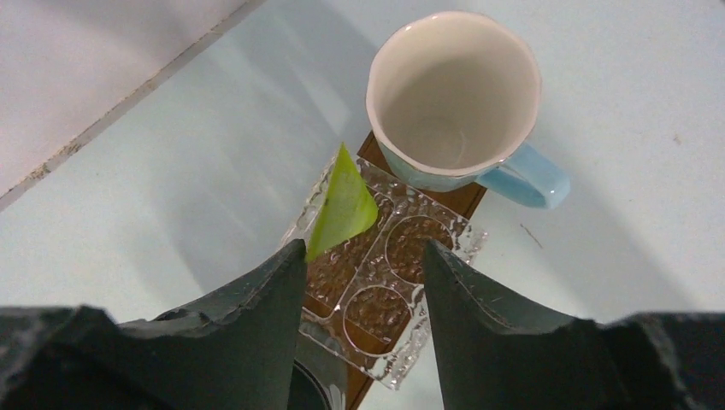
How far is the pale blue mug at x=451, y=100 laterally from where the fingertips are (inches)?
right 2.3
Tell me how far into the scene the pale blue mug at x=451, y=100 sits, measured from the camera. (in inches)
9.6
